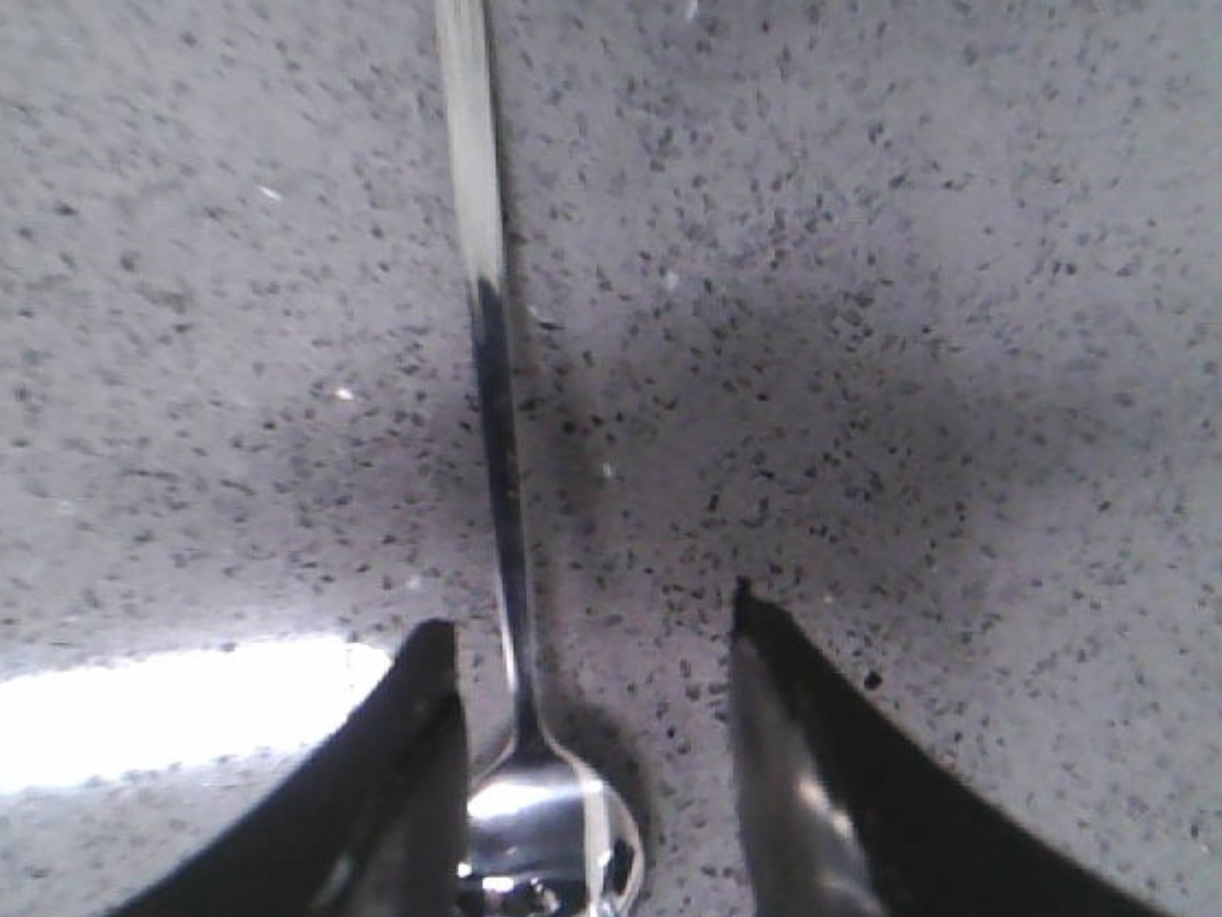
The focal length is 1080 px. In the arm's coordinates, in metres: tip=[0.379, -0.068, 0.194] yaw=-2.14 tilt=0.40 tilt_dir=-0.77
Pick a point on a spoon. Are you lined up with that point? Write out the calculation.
Spoon: pixel (553, 865)
Spot straight below the gripper: (565, 585)
Offset right in the image ~ -0.003 m
Offset up in the image ~ -0.051 m
Image right, in the arm's axes = (cos(yaw), sin(yaw)) = (cos(-2.14), sin(-2.14)) = (-0.539, -0.842)
Image up, in the arm's axes = (-sin(yaw), cos(yaw)) = (0.842, -0.539)
Move = offset right * image right + offset up * image up = -0.003 * (-0.539, -0.842) + (-0.051) * (0.842, -0.539) = (-0.041, 0.030) m
Target = tip + move = (0.379, -0.068) + (-0.041, 0.030) = (0.338, -0.038) m
Distance to move = sqrt((-0.041)**2 + 0.030**2) = 0.051 m
Lined up (within 0.02 m)? 0.051 >= 0.02, so no
